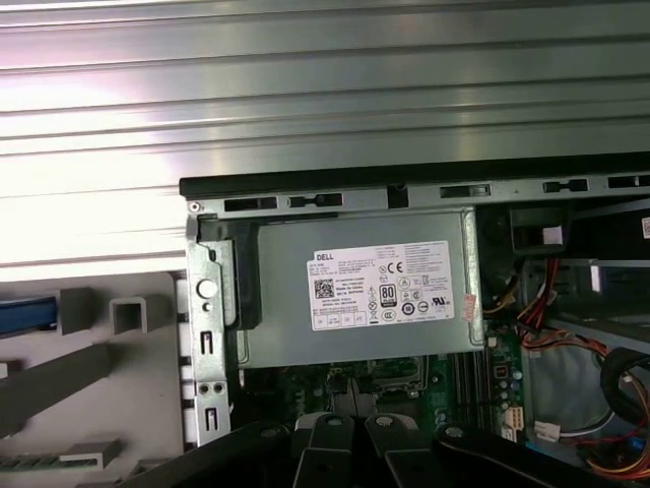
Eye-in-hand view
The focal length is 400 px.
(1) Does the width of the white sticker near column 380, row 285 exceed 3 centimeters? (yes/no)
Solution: yes
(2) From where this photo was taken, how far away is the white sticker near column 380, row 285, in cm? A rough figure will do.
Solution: 22 centimeters
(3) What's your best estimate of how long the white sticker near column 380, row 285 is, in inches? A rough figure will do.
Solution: 3 inches
